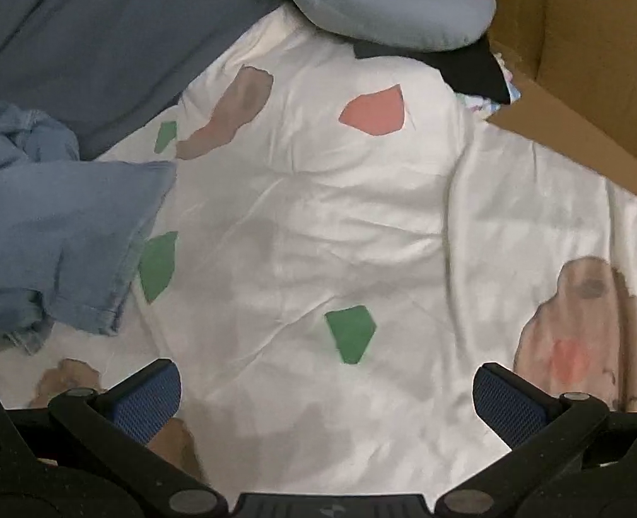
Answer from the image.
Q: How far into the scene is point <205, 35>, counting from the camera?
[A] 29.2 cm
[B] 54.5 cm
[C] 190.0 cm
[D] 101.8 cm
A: [B]
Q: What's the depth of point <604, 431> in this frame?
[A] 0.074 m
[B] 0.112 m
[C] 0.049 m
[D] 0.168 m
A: [A]
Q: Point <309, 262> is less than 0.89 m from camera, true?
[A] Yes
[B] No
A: [A]
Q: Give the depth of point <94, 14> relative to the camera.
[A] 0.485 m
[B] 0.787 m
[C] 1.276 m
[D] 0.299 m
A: [A]
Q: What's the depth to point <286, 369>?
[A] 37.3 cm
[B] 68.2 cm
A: [A]
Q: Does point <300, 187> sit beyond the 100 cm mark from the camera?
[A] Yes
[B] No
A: [B]
